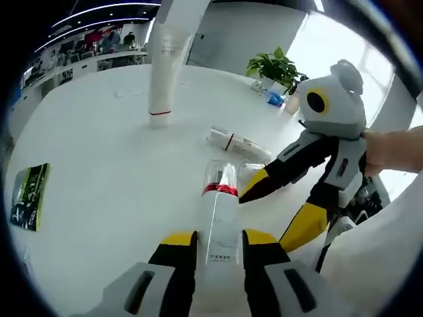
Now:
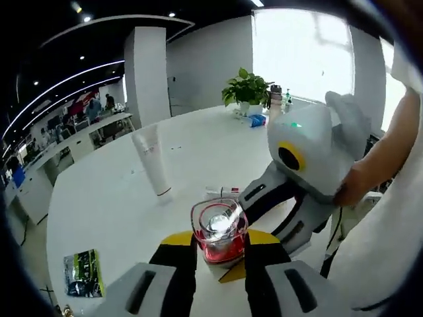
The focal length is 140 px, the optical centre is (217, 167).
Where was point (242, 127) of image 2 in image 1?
[259, 99]
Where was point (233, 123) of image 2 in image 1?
[251, 92]
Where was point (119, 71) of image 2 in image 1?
[150, 14]
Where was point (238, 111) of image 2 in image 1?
[259, 84]
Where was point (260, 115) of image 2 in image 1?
[280, 97]
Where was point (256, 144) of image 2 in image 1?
[270, 116]
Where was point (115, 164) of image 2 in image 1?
[115, 84]
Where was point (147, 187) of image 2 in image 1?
[141, 108]
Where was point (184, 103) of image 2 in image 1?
[203, 62]
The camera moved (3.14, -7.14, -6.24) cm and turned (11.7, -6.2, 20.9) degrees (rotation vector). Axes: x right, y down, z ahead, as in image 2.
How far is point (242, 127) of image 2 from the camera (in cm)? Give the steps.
Same point in image 1: (259, 99)
Lens distortion: too large to triangulate
Depth ≈ 76.5 cm
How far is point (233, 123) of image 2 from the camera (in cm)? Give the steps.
Same point in image 1: (251, 92)
Lens distortion: too large to triangulate
Depth ≈ 84.6 cm
